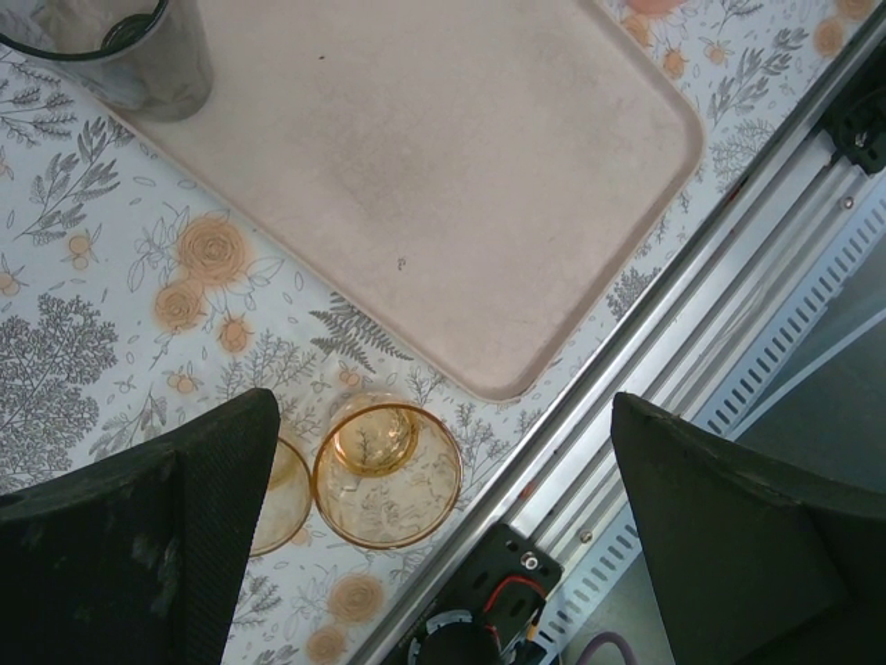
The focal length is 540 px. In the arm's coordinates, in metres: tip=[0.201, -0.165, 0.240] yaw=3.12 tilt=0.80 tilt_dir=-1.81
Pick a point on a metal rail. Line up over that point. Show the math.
Metal rail: pixel (692, 319)
Spot straight below the gripper: (375, 331)
Error right in the picture ≈ 0.253 m
Error up in the picture ≈ 0.003 m
Picture right, in the arm's axes = (cos(yaw), sin(yaw)) = (cos(3.12), sin(3.12)) = (-1.000, 0.022)
Picture up, in the arm's axes = (-sin(yaw), cos(yaw)) = (-0.022, -1.000)
Move = error right * picture right + error up * picture up = 0.253 * (-1.000, 0.022) + 0.003 * (-0.022, -1.000) = (-0.253, 0.003) m
New position = tip + move = (0.201, -0.165) + (-0.253, 0.003) = (-0.052, -0.162) m
Length of the move = sqrt((-0.253)^2 + 0.003^2) = 0.253 m
Already lined up (within 0.02 m)? 0.253 >= 0.02, so no
